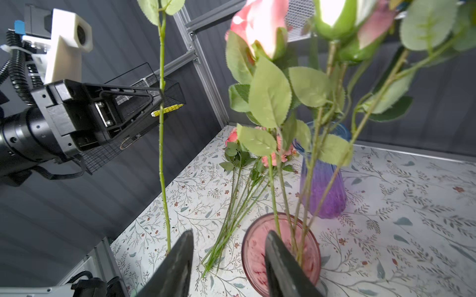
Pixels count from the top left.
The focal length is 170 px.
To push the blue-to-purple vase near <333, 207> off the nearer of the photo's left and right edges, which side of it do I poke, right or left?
left
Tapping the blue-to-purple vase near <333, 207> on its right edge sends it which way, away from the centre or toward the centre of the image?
toward the centre
